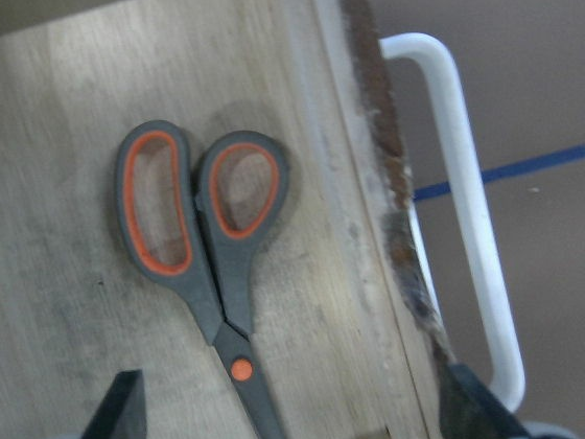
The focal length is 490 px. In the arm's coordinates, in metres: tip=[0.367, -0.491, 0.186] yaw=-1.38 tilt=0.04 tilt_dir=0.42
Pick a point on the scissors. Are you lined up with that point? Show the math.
Scissors: at (204, 251)
Going straight down, the gripper lands at: (280, 314)
Gap right in the picture ≈ -0.035 m
Gap up in the picture ≈ 0.031 m
Picture right, in the arm's axes = (cos(yaw), sin(yaw)) = (cos(-1.38), sin(-1.38)) = (0.190, -0.982)
Picture up, in the arm's axes = (-sin(yaw), cos(yaw)) = (0.982, 0.190)
Move = gap right × picture right + gap up × picture up = -0.035 × (0.190, -0.982) + 0.031 × (0.982, 0.190) = (0.024, 0.040) m
Goal = tip + move = (0.367, -0.491) + (0.024, 0.040) = (0.391, -0.451) m
Distance to move = √(0.024² + 0.040²) = 0.047 m
Lined up (within 0.02 m)? 0.047 ≥ 0.02, so no
